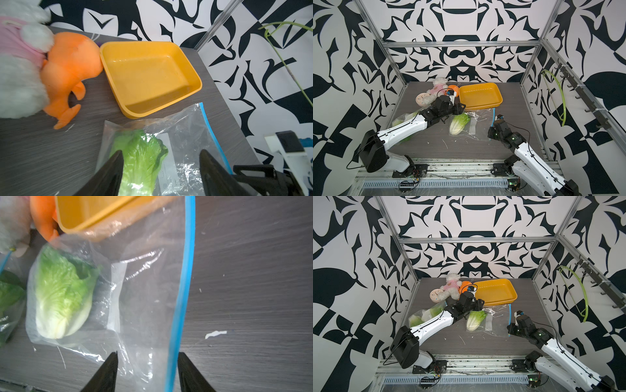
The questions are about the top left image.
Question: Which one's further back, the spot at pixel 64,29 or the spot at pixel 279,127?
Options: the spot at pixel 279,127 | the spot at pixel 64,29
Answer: the spot at pixel 279,127

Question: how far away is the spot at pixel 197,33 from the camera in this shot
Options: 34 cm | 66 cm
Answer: 66 cm

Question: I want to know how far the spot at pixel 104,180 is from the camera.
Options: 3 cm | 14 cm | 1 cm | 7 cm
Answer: 7 cm

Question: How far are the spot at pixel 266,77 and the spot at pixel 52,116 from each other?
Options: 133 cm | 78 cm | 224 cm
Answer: 78 cm

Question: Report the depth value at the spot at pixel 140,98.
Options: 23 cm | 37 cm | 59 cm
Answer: 37 cm

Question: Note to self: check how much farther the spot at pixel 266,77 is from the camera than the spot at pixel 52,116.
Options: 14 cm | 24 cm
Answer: 24 cm

